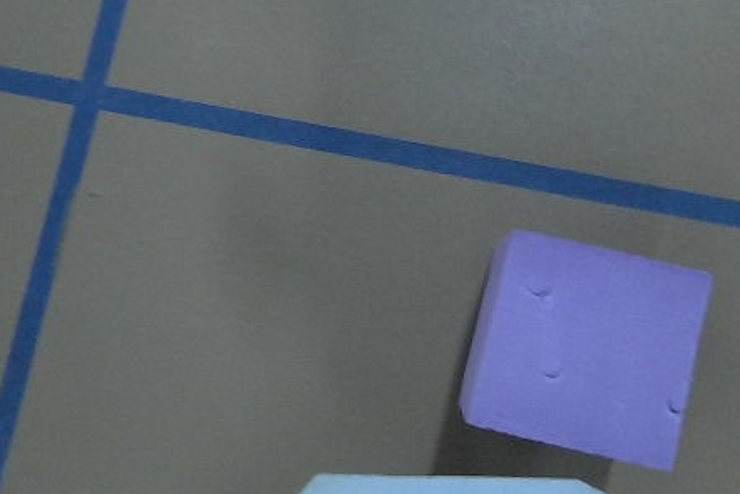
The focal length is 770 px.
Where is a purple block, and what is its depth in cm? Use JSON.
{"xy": [583, 350], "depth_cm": 21.3}
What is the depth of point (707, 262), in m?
0.277
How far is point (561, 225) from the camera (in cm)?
28.1
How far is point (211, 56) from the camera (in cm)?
29.6
